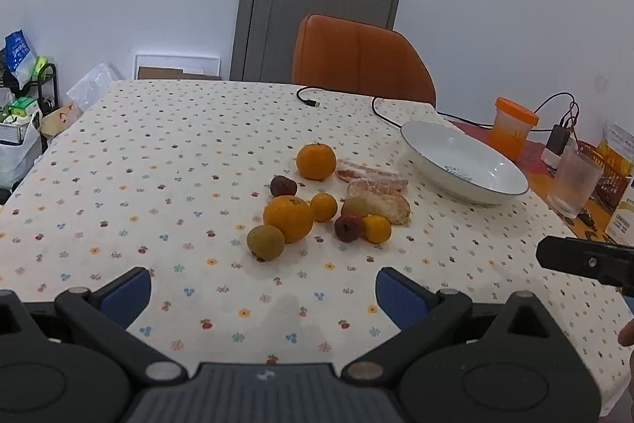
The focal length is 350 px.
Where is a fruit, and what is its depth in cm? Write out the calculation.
Position in the image: (287, 212)
Opposite edges: (271, 201), (307, 232)
Apparent span = √((307 - 271)² + (232 - 201)²) = 48 px
True span ≈ 3.9 cm
Distance from the camera = focal length × true span / apparent span = 350 × 3.9 / 48 = 28.4 cm
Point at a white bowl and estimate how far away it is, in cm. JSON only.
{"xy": [460, 164], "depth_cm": 47.0}
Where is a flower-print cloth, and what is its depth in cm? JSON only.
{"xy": [159, 181], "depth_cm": 32.6}
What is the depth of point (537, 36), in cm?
81.7
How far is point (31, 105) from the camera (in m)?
1.358
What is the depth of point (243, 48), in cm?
173.7
